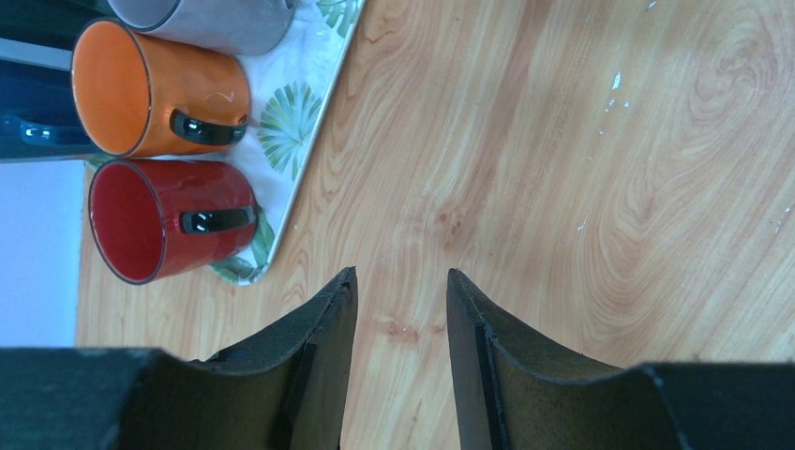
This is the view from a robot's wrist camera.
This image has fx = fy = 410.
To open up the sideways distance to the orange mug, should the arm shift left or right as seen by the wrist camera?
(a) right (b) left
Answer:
a
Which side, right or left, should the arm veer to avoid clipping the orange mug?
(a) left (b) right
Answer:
b
